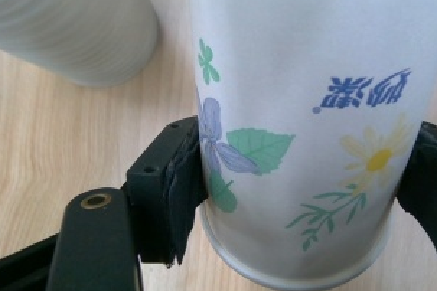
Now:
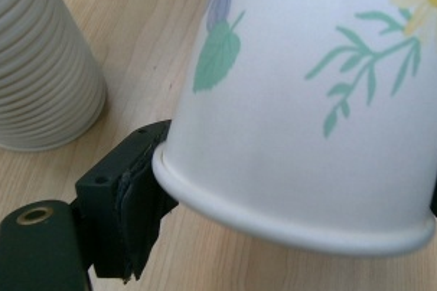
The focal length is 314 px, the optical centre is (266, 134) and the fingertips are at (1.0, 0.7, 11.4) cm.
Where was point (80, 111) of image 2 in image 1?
[138, 43]
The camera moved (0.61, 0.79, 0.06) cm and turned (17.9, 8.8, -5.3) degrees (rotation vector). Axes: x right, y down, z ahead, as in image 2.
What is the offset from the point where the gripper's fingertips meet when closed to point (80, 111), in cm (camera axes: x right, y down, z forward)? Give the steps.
In image 1: (138, 43)
Lens distortion: small, but there's too little parallax to triangulate reliably
Depth ≈ 17.0 cm
Right of the camera = (x - centre x) · depth / focal length = (80 - 266) · 17.0 / 314 = -10.1 cm
Down from the camera = (y - centre y) · depth / focal length = (111 - 134) · 17.0 / 314 = -1.2 cm
From the fingertips = (right, down, depth) - fingertips = (-10.1, -1.2, 17.0) - (1.0, 0.7, 11.4) = (-11.1, -1.9, 5.6) cm
Would the fingertips close on that exact spot? no
